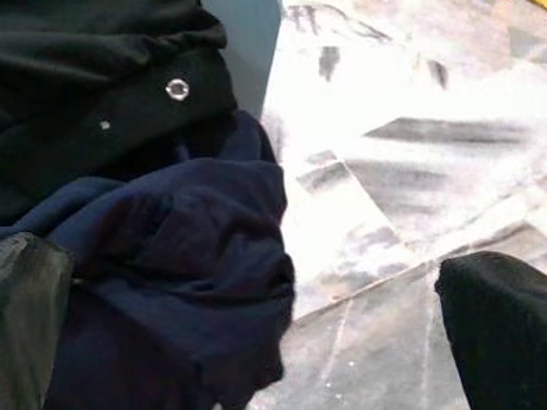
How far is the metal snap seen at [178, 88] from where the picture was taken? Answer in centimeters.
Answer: 37.1 cm
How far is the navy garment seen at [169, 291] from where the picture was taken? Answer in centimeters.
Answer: 30.1 cm
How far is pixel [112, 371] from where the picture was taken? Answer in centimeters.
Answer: 29.2 cm
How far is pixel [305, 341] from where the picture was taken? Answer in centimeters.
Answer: 93.5 cm
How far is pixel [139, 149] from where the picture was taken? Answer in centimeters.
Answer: 34.6 cm
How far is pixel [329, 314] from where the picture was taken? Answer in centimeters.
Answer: 97.1 cm
